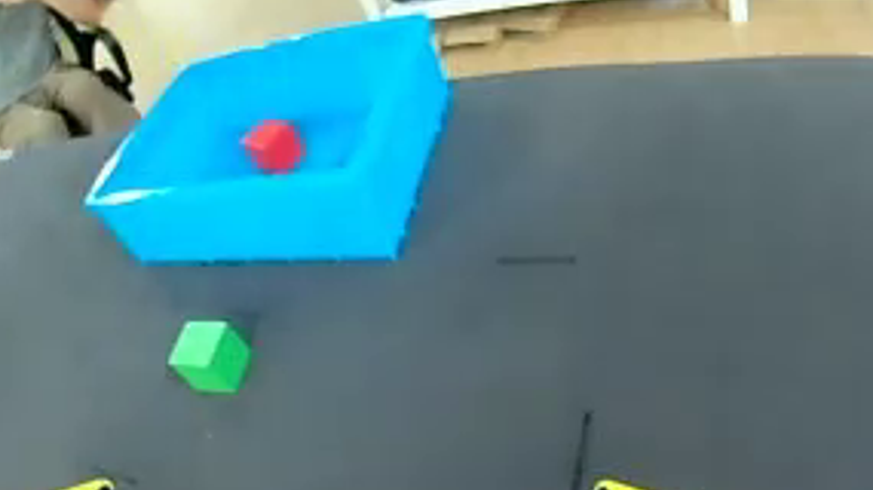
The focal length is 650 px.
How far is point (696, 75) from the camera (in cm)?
39.2
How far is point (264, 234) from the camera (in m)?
0.399
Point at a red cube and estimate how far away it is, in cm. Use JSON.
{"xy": [271, 139], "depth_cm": 46.2}
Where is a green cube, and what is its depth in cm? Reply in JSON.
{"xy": [209, 353], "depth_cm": 35.1}
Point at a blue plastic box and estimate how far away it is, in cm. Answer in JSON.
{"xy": [182, 191], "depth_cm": 38.7}
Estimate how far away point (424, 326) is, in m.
0.346
